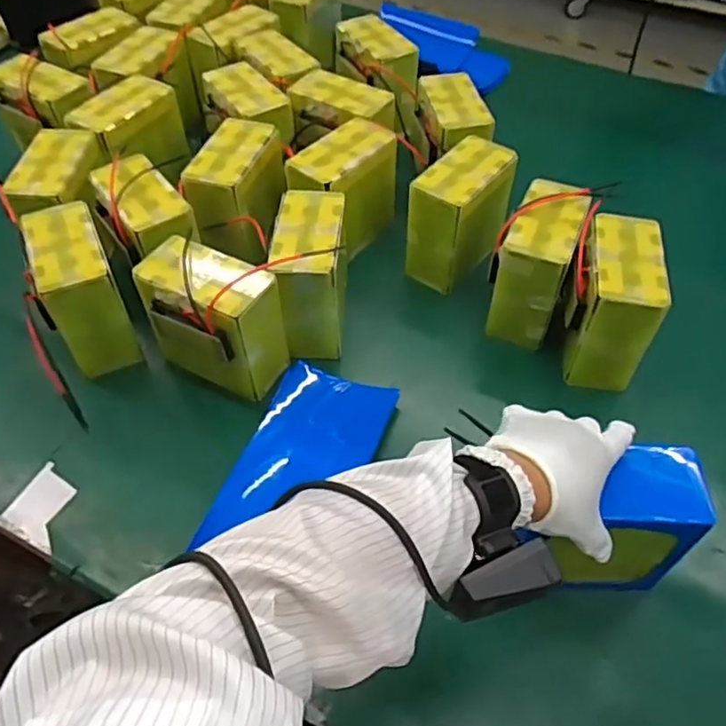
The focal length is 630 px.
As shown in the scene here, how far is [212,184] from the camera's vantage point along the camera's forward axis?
76.2 cm

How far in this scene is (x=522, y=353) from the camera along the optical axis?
0.783m

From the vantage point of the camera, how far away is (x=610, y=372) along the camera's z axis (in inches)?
27.71

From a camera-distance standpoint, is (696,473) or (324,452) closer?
(696,473)

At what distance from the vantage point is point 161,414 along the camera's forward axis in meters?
0.726

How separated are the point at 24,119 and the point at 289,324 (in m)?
0.545

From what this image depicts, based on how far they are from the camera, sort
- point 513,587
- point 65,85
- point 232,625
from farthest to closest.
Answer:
point 65,85 > point 513,587 > point 232,625

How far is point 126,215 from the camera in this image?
72.8 cm

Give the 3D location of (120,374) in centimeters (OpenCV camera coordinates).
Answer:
(-28.7, 1.3, 75.5)

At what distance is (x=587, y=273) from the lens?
673 mm

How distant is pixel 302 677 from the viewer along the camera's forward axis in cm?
29.0

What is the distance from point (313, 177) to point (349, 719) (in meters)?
0.578

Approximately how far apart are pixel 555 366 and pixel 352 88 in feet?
1.533

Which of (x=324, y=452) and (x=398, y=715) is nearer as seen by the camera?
(x=398, y=715)

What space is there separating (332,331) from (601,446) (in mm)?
351

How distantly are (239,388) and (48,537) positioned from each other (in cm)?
24.2

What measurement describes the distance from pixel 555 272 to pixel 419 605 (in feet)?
1.437

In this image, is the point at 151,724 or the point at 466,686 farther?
the point at 466,686

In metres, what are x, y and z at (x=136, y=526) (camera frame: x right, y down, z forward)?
(-0.231, 0.168, 0.647)

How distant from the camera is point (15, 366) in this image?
31.22 inches

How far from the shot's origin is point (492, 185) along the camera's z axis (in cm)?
75.7

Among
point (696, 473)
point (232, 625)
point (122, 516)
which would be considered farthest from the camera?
point (122, 516)

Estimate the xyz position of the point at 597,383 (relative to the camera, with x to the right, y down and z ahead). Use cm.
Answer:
(26.8, 2.4, 71.8)
